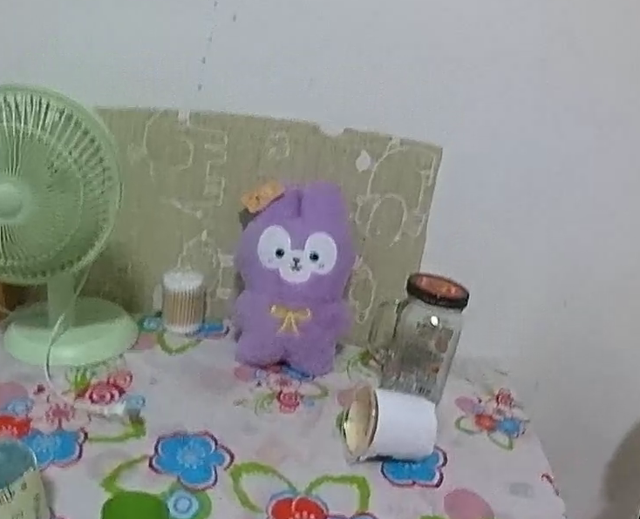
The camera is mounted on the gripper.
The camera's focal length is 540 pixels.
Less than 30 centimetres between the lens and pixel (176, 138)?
no

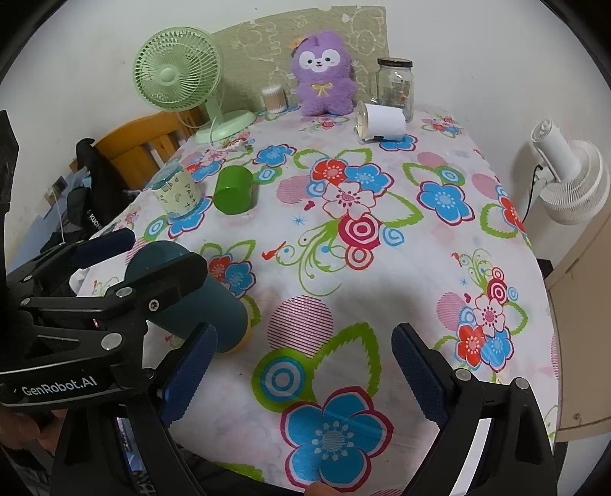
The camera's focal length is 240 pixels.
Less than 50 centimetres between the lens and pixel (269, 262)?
yes

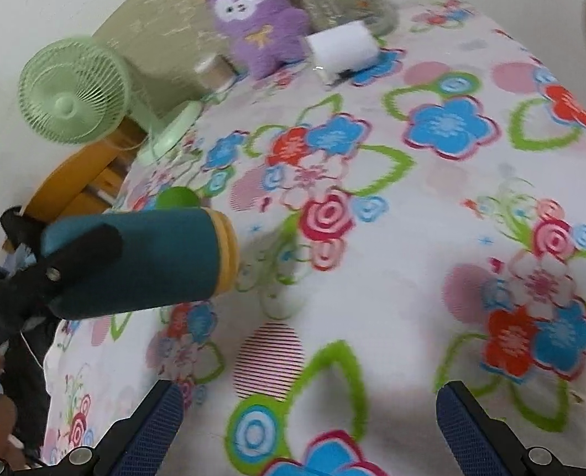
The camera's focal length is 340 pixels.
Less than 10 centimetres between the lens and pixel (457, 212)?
no

